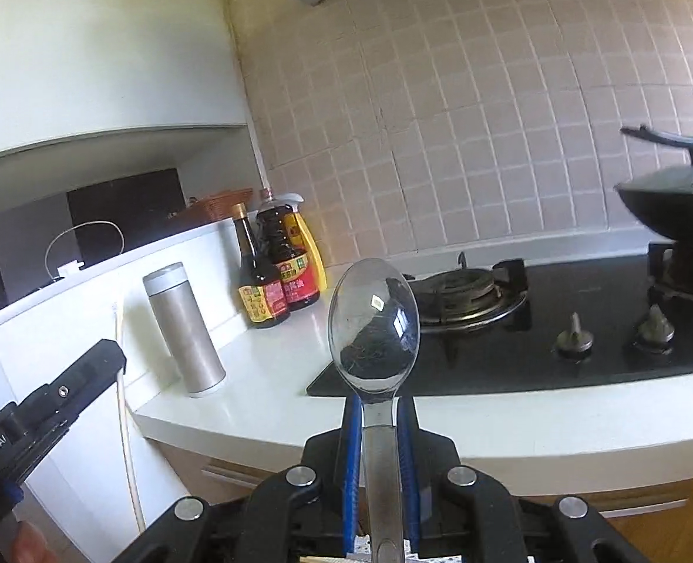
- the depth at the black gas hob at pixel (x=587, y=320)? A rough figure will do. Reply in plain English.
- The distance from the camera to the black gas hob at pixel (x=587, y=320) is 37 centimetres.
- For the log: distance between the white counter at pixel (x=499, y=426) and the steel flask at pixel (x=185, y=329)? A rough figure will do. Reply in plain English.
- Measured in 3D, the distance from the white counter at pixel (x=499, y=426) to the steel flask at pixel (x=185, y=329) is 43 centimetres.
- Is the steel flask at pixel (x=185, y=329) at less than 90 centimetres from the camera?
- yes
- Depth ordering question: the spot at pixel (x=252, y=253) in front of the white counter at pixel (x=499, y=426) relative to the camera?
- no
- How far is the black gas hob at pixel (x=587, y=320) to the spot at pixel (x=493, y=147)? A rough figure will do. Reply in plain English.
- distance from the black gas hob at pixel (x=587, y=320) to the spot at pixel (x=493, y=147) is roughly 46 centimetres
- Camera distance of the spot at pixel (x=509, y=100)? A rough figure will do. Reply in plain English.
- In this image, the depth of the spot at pixel (x=509, y=100) is roughly 63 centimetres.
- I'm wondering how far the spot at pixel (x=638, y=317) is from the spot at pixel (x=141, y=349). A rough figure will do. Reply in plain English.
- Straight-line distance, the spot at pixel (x=141, y=349) to the spot at pixel (x=638, y=317): 76 centimetres.
